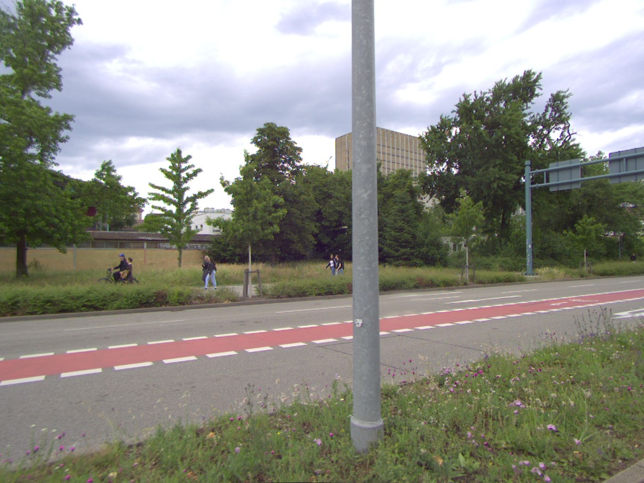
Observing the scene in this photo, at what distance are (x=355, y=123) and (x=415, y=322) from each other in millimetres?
7613

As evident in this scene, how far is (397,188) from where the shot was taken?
43.8 metres

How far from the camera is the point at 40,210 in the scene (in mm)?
19383

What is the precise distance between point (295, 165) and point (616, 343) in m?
26.7

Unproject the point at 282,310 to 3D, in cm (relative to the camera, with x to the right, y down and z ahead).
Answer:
(-125, 207, 1231)

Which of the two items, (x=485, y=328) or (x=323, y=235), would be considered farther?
(x=323, y=235)

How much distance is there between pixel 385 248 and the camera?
37.2 metres

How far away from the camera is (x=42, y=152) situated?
20917 mm

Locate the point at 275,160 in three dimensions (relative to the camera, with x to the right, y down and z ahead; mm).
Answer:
(-3691, -6213, 31553)

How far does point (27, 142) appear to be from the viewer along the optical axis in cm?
1919

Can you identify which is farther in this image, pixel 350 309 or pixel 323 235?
pixel 323 235

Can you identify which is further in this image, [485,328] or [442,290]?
[442,290]

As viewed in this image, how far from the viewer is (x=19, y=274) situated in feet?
61.9

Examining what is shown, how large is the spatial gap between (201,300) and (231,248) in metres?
21.4

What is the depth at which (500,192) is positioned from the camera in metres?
37.2

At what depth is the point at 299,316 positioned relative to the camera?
10.9 m

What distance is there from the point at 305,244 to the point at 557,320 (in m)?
23.0

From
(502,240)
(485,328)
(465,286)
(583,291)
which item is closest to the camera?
(485,328)

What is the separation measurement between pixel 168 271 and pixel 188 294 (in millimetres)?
7333

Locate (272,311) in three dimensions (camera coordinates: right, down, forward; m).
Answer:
(-1.55, 2.09, 12.23)

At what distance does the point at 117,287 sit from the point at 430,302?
1099 centimetres

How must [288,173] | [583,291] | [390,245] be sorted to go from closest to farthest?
[583,291]
[288,173]
[390,245]

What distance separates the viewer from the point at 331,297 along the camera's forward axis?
53.8 feet
